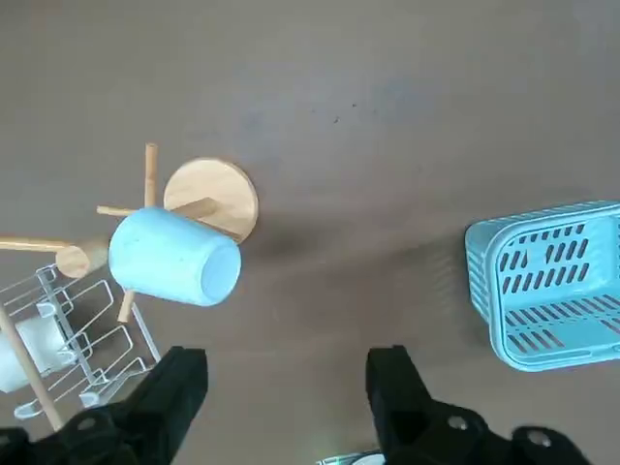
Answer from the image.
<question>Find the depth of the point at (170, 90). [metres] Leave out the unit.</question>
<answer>0.57</answer>
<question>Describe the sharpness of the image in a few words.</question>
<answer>Slightly soft and low-resolution.</answer>
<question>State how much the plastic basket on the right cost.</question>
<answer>The photo doesn't show what the basket cost, so I can't tell.</answer>
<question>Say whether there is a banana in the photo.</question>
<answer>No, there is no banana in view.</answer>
